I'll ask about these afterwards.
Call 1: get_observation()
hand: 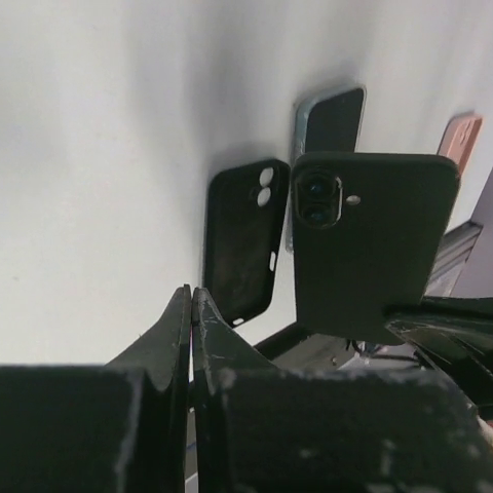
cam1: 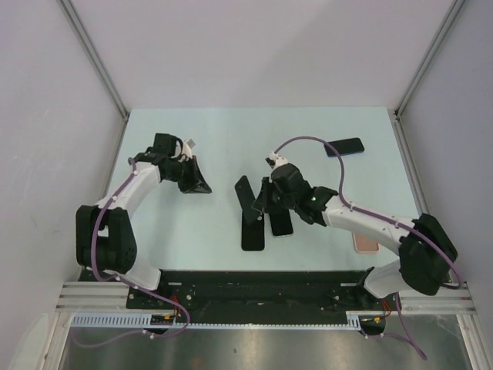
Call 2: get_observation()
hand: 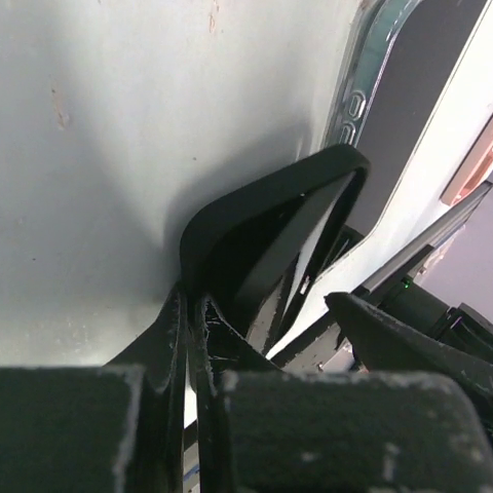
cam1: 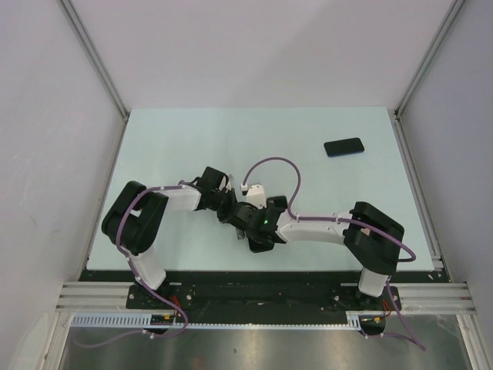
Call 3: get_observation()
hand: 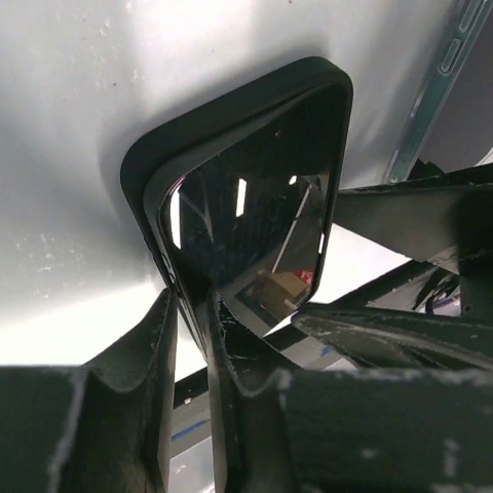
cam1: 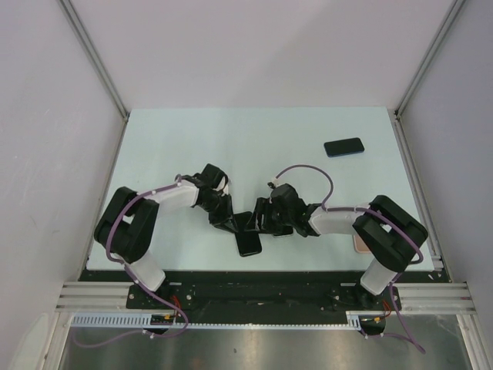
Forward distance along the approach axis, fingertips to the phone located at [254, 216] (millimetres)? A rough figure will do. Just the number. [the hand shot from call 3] 13
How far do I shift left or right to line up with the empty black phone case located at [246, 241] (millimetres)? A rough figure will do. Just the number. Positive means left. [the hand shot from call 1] -44
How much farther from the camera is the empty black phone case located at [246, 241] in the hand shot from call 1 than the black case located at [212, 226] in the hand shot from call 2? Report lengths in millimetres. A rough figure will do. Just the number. 205
